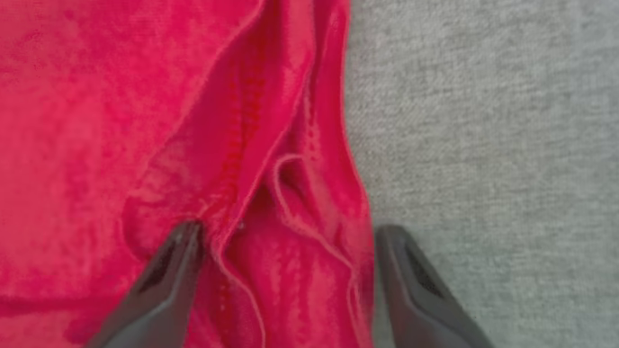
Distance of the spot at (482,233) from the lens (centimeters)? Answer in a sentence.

The spot at (482,233) lies at roughly 9.4 centimeters from the camera.

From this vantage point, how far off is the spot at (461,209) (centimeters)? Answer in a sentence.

The camera is separated from the spot at (461,209) by 9.4 centimeters.

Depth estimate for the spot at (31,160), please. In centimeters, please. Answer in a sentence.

Seen from the camera, the spot at (31,160) lies at a depth of 10.4 centimeters.

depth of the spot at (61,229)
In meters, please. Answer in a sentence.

In this image, the depth of the spot at (61,229) is roughly 0.104 meters.

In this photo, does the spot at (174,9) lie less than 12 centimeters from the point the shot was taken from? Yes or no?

yes

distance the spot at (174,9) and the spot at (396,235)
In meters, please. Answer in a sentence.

The estimated distance from the spot at (396,235) to the spot at (174,9) is 0.068 meters.

